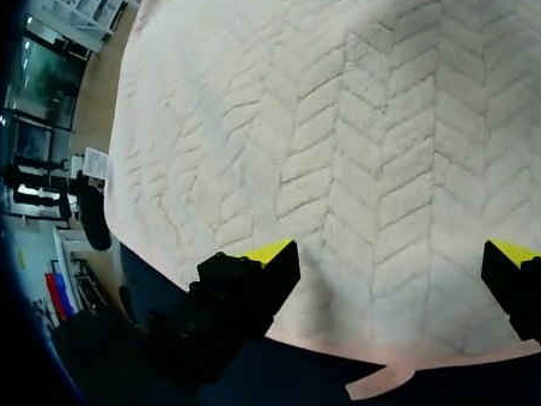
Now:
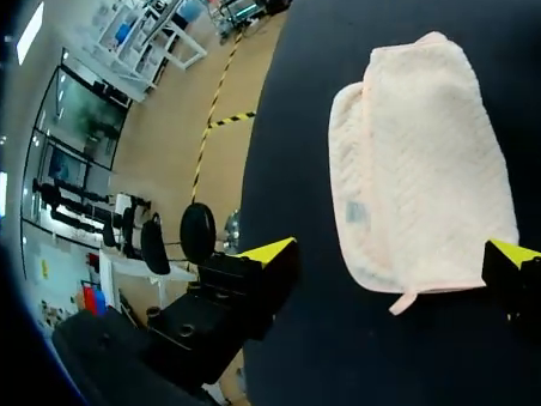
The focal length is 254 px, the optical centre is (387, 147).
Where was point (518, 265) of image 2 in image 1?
on the gripper
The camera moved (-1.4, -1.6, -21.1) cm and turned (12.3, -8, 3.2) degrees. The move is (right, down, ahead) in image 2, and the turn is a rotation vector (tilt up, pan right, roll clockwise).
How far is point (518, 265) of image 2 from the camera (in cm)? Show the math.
In image 1: it moves with the camera, so can't triangulate
Depth by eye ≈ 7.5 cm
